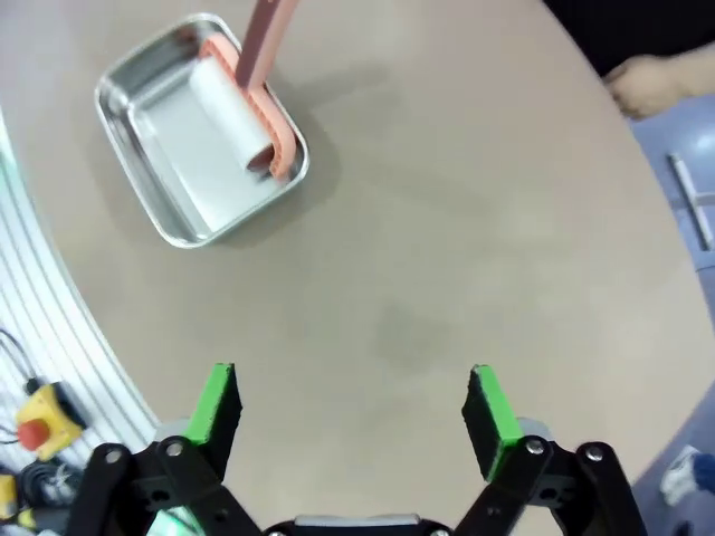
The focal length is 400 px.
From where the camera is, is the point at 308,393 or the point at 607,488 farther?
the point at 308,393

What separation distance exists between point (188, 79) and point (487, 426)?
374 mm

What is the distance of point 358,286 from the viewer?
13.77 inches

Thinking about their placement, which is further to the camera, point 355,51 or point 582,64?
point 582,64

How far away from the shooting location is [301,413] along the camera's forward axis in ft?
1.12

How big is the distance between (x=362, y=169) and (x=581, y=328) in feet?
0.91

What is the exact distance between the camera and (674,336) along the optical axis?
1.315ft

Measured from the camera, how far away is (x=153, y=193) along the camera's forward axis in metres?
0.30

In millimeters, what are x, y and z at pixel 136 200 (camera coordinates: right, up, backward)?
(-203, 67, -325)

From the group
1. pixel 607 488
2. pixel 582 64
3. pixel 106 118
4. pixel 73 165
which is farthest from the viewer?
pixel 582 64

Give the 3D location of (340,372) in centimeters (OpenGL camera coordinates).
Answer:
(-1.7, -8.6, -34.7)

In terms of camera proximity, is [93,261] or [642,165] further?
[642,165]

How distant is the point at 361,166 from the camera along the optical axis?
35.1cm

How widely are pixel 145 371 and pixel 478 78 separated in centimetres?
42.8

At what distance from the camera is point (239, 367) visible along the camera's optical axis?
33.5cm

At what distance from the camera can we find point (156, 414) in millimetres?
324

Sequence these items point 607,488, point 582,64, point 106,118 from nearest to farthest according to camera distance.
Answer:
point 607,488 → point 106,118 → point 582,64

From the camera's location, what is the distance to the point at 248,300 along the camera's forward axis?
1.107ft

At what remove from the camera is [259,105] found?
27.5 cm

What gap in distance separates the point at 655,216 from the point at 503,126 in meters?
0.23

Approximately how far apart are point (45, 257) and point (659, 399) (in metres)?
0.84

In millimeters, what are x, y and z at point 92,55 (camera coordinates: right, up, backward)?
(-282, 231, -314)

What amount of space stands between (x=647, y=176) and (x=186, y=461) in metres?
0.53
